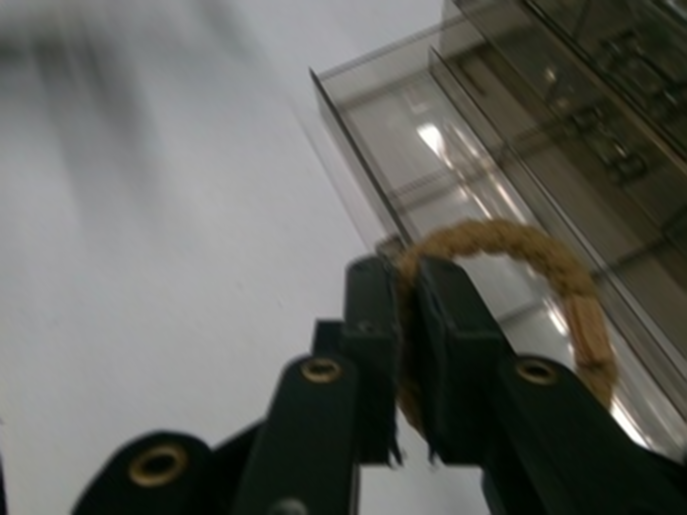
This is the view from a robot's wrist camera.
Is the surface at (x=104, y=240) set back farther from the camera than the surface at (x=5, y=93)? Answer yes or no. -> no
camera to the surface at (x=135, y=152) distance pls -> The surface at (x=135, y=152) is at a depth of 0.269 meters.
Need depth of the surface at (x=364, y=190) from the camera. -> In camera coordinates, the surface at (x=364, y=190) has a depth of 0.240 meters.
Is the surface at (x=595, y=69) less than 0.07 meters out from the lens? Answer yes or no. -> no
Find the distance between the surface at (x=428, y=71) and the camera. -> Looking through the camera, the surface at (x=428, y=71) is about 0.271 meters away.
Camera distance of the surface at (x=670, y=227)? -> The surface at (x=670, y=227) appears at a camera distance of 0.171 meters.
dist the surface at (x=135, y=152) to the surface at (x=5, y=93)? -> A straight line from the surface at (x=135, y=152) to the surface at (x=5, y=93) would be 0.110 meters long.
